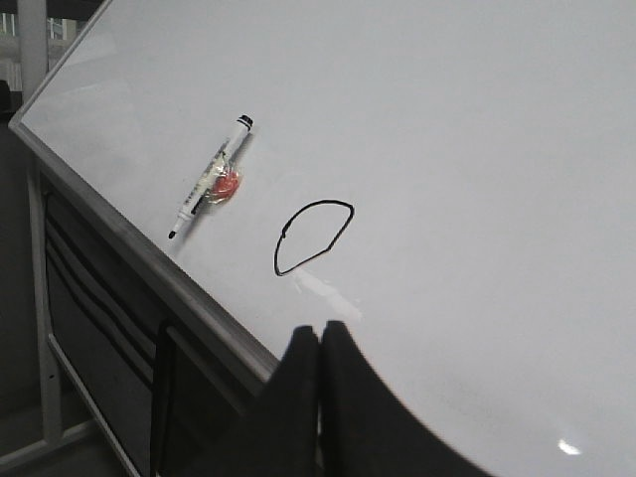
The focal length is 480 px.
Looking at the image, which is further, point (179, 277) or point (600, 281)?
point (179, 277)

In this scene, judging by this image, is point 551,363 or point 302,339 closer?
point 302,339

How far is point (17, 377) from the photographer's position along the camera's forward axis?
1104 mm

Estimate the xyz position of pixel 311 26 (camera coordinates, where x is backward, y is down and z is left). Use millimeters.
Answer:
(-516, -213, 11)

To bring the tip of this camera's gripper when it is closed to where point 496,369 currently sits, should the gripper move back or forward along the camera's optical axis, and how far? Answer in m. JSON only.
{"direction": "forward", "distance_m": 0.182}

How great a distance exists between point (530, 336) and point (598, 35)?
0.759 feet

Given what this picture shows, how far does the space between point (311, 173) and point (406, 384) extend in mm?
199

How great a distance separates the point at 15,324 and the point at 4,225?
0.24 metres

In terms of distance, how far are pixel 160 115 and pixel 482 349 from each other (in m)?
0.45

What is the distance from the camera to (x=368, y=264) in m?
0.37

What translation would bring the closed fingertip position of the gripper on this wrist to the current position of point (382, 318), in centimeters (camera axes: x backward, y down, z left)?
(-23.0, 3.3, -4.2)

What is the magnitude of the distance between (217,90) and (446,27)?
0.840 feet

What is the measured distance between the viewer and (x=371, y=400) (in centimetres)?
7.9

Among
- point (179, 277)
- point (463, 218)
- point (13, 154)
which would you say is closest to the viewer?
point (463, 218)

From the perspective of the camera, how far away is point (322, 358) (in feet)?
0.31

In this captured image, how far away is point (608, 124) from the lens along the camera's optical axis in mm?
330

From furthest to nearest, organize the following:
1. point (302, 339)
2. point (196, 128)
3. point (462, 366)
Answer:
1. point (196, 128)
2. point (462, 366)
3. point (302, 339)

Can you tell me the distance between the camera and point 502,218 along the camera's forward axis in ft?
1.10

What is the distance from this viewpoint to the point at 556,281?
0.30 meters

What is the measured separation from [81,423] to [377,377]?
4.421ft

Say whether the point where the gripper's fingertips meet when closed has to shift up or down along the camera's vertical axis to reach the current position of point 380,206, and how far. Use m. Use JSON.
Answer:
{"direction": "up", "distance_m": 0.049}

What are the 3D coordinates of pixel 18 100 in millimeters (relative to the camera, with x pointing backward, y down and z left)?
(-839, -218, 519)

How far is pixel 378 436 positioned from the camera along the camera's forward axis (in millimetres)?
69

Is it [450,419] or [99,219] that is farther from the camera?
[99,219]

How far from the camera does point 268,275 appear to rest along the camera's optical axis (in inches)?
16.17

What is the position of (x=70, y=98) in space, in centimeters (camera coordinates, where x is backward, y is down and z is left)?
(-70.9, -18.7, 36.4)

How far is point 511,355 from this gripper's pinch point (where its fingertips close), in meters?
0.22
